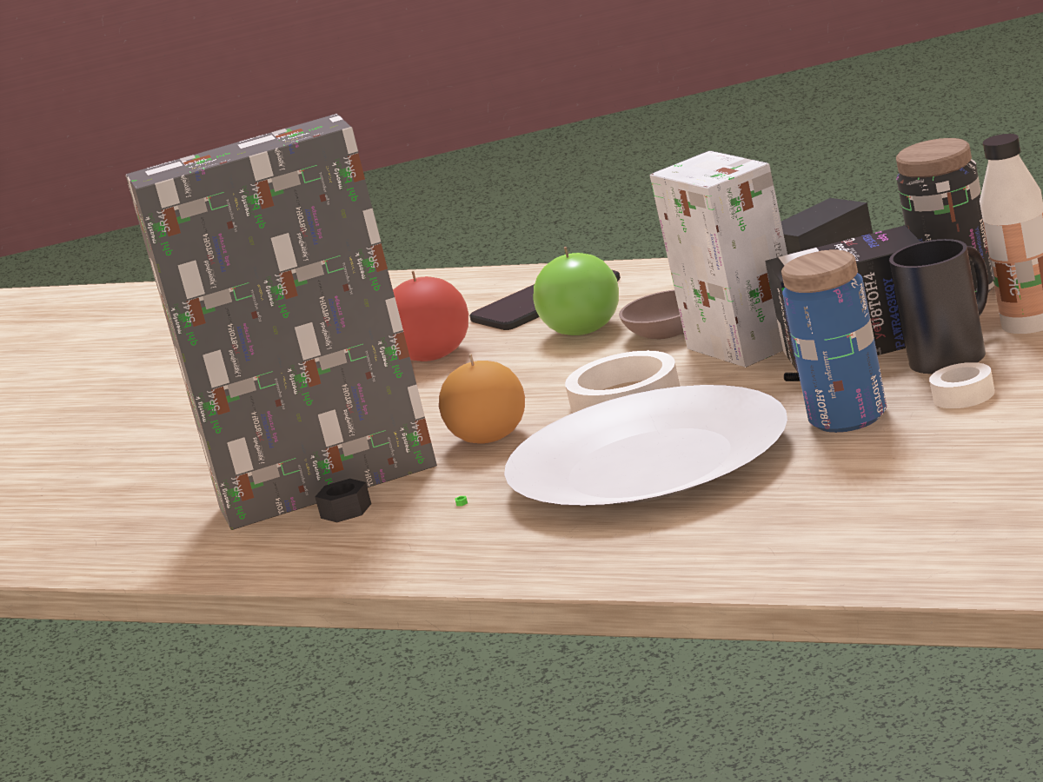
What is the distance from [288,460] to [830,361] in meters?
0.468

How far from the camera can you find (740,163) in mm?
2501

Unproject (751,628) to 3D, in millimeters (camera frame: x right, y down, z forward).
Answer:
(166, 172, 2068)

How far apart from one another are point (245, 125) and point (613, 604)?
12.329 feet

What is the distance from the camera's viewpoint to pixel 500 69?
18.883 feet

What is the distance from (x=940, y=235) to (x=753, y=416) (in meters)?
0.282

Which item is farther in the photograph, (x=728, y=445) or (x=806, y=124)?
(x=806, y=124)

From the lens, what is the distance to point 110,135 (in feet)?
18.860

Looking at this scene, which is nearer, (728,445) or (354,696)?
(728,445)

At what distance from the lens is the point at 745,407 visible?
2.381 metres

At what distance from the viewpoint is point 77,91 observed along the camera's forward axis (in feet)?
18.748

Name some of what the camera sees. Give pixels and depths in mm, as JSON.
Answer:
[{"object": "box", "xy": [282, 318], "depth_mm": 2383}, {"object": "plate", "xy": [646, 445], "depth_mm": 2383}]

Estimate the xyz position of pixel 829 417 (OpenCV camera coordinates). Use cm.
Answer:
(24.9, 2.1, 231.8)

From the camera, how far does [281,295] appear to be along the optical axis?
2377 millimetres

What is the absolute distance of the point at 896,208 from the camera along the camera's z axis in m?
4.817

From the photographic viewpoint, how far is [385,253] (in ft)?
17.189

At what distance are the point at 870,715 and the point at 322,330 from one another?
1037 millimetres

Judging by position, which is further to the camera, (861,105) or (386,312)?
(861,105)
